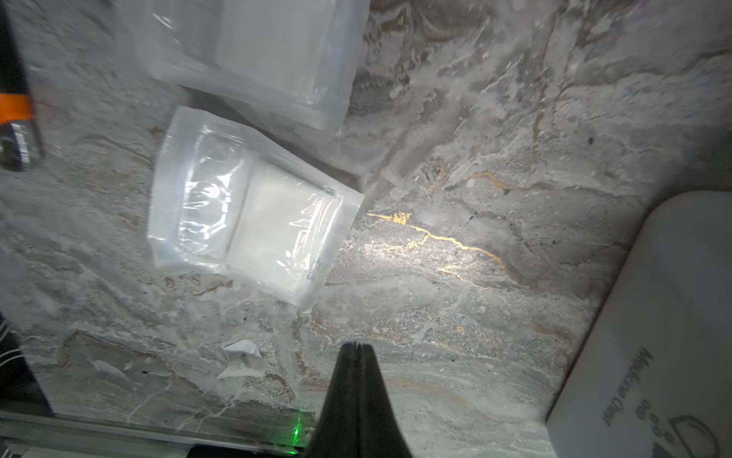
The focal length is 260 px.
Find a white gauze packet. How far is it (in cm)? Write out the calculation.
Pixel: (252, 216)
Edges: (154, 179), (339, 245)
Span in the image = sqrt((339 - 154)^2 + (245 - 179)^2) = 196 px
Real span ≈ 12.1 cm
Depth = focal length * real span / span in the image = 260 * 12.1 / 196 = 16.1 cm
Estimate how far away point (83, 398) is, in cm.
24.1
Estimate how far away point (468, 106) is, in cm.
13.3
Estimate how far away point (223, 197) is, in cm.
15.8
